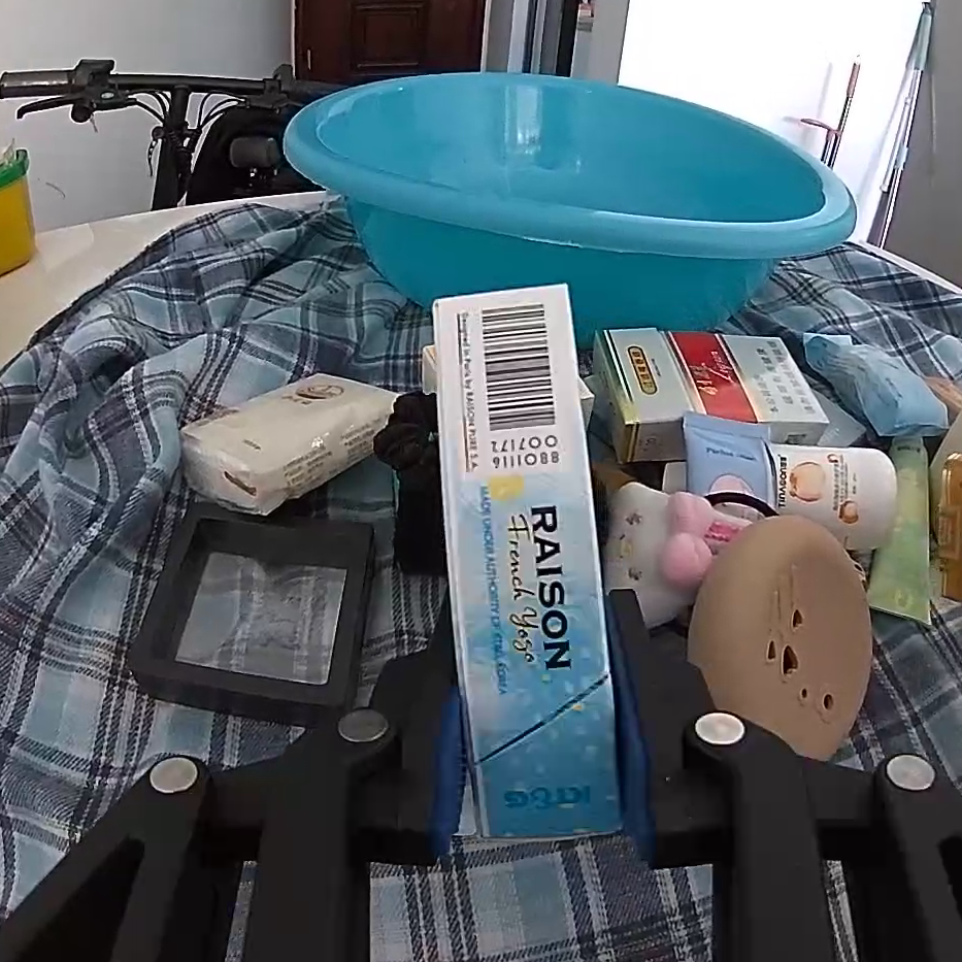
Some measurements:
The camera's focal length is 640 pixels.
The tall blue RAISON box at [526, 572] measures 2.2 cm across.
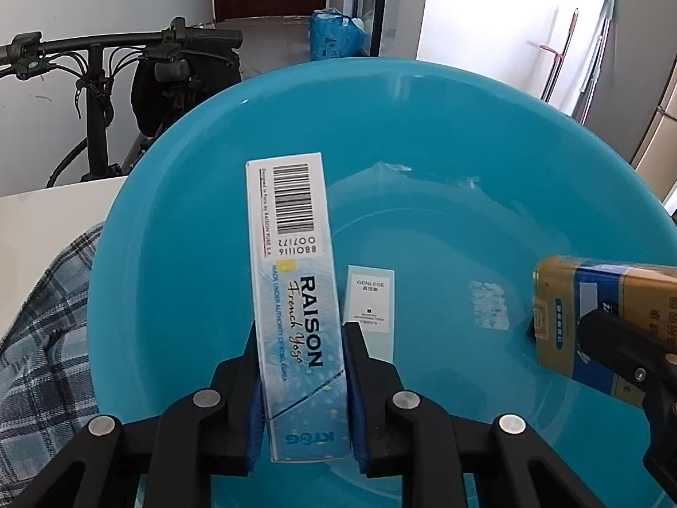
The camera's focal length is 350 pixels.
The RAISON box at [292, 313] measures 2.2 cm across.
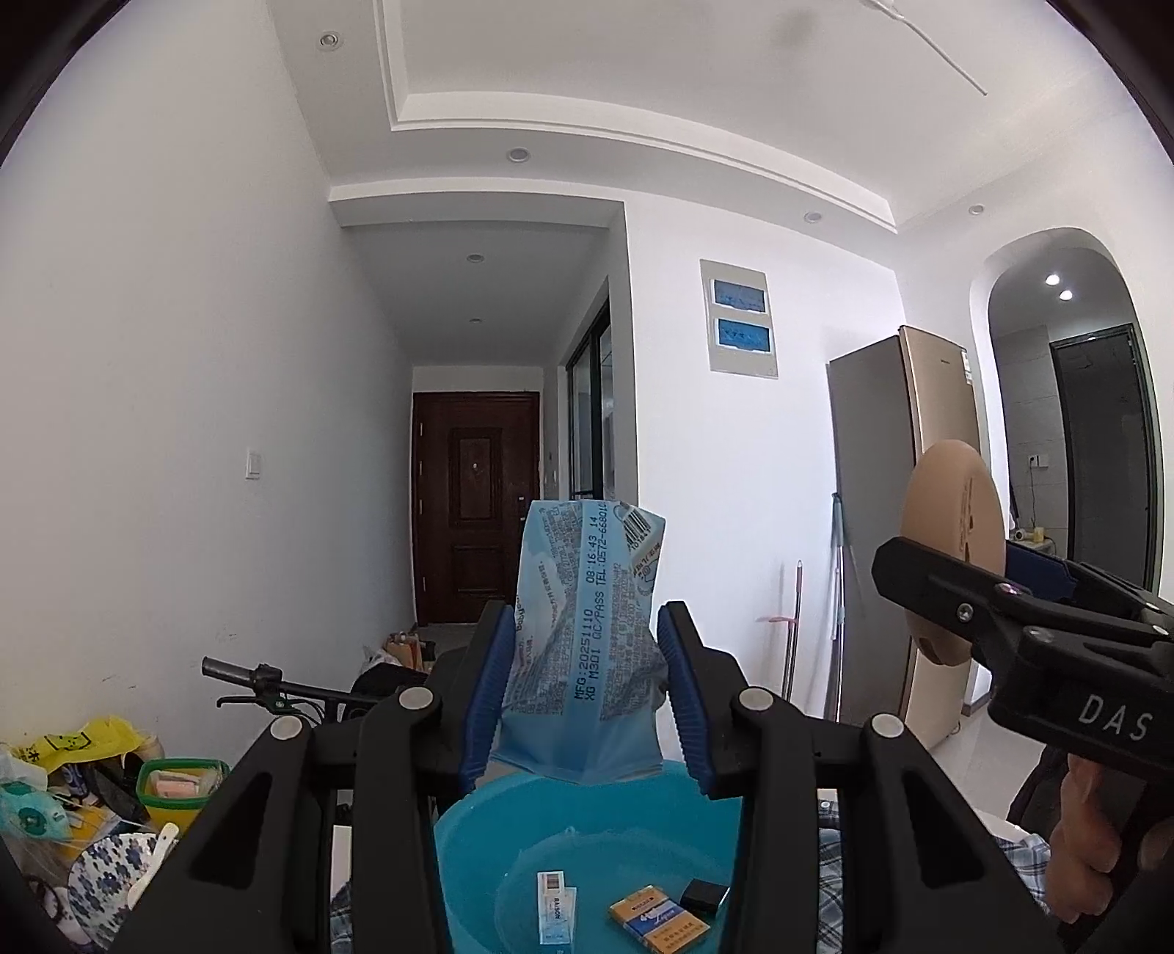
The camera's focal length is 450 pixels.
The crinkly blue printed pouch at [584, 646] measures 3.4 cm across.
